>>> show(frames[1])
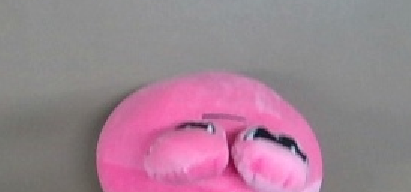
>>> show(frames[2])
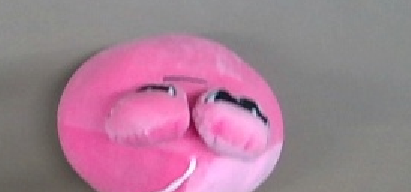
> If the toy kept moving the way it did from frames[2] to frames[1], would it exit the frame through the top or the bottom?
The bottom.
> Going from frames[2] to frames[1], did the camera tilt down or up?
Up.
